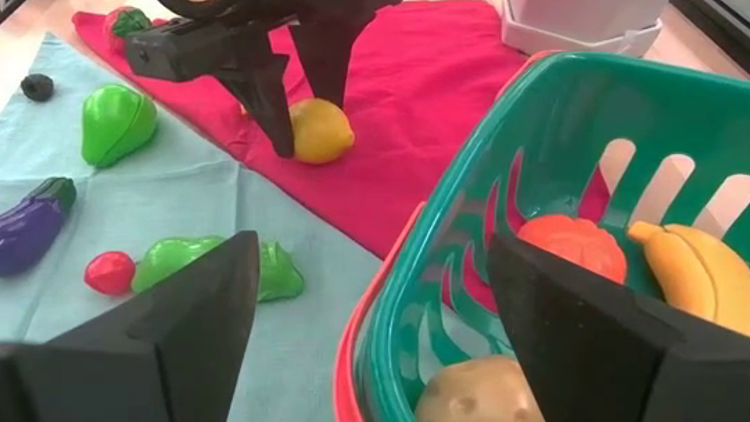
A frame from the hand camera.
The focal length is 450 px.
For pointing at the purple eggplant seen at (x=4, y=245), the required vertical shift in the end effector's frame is down.
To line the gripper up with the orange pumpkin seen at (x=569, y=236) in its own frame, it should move 10.8 centimetres to the right and 4.3 centimetres down.
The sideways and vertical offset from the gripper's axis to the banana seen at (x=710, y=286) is 15.8 centimetres to the right and 5.3 centimetres down.
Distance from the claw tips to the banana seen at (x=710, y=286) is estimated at 18.2 centimetres.
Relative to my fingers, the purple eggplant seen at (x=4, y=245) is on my left.
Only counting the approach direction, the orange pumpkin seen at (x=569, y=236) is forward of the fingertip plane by 10.3 centimetres.
